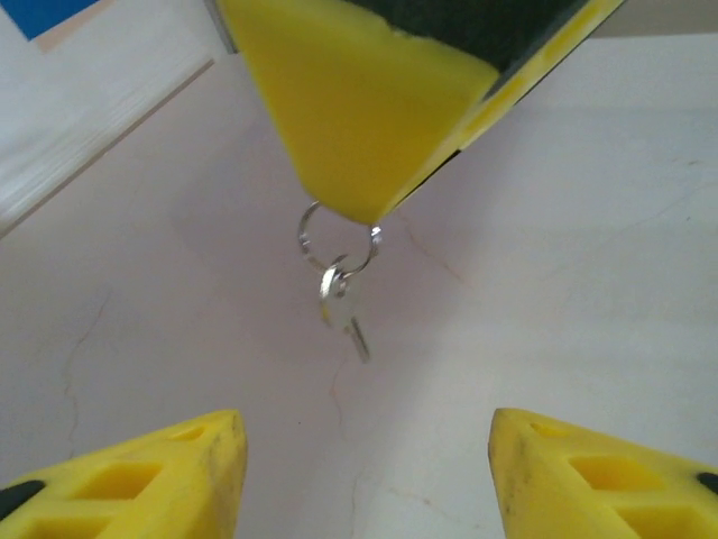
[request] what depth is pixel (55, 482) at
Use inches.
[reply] 2.5 in or so.
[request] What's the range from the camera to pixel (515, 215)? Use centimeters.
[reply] That's 30.0 cm.
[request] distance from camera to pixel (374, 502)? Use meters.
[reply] Its depth is about 0.205 m.
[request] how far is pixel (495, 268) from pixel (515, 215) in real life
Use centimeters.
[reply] Around 5.0 cm, point to point.
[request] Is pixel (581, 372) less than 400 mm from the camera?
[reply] Yes.
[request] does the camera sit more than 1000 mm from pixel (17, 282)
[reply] No.
